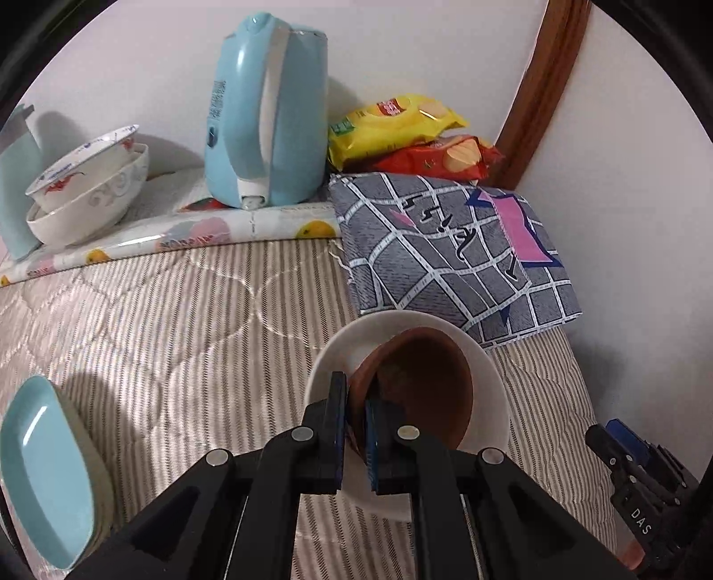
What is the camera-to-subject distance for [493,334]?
241 millimetres

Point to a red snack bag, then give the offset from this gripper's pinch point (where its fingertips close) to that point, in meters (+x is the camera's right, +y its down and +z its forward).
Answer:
(441,158), offset (0.100, -0.204, 0.131)

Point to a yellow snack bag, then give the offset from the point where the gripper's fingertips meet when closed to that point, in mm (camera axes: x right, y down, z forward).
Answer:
(392, 125), offset (49, -258, 144)

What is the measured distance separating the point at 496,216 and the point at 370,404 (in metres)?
0.257

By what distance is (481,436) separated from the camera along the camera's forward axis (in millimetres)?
142

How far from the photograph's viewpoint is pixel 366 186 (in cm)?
22.6

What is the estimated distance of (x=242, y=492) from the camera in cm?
6.0

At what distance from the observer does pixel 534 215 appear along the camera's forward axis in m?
0.288

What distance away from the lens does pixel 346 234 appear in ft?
0.760

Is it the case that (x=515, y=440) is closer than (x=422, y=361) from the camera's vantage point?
No

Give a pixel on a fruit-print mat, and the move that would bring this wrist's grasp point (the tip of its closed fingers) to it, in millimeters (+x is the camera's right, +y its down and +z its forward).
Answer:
(178, 235), offset (-167, -107, 87)

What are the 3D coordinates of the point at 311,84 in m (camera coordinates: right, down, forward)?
(-0.039, -0.216, 0.194)

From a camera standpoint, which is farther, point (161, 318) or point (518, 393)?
point (518, 393)

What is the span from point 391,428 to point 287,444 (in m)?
0.033

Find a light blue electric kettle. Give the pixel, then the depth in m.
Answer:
(268,117), 0.191 m

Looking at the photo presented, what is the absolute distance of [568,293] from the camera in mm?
246

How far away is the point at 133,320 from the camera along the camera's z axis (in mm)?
186

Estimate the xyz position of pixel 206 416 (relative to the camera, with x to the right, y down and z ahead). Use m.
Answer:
(-0.102, 0.074, 0.162)

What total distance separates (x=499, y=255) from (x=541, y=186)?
288 millimetres

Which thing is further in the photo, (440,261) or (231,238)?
(231,238)

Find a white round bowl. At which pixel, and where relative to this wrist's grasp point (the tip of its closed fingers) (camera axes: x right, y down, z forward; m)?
(489, 379), offset (0.088, 0.009, 0.025)

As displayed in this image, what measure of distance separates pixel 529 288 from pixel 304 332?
0.791ft

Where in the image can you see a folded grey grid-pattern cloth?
[446,254]
